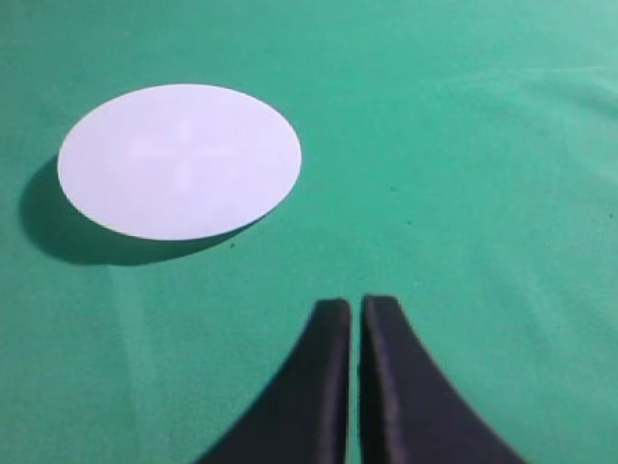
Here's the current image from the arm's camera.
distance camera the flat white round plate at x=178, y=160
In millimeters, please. 320 millimeters
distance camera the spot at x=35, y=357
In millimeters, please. 255 millimeters
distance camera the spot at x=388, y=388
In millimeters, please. 88 millimeters
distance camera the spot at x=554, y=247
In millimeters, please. 274 millimeters
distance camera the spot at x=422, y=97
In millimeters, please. 352 millimeters
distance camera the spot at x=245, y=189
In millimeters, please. 306 millimeters
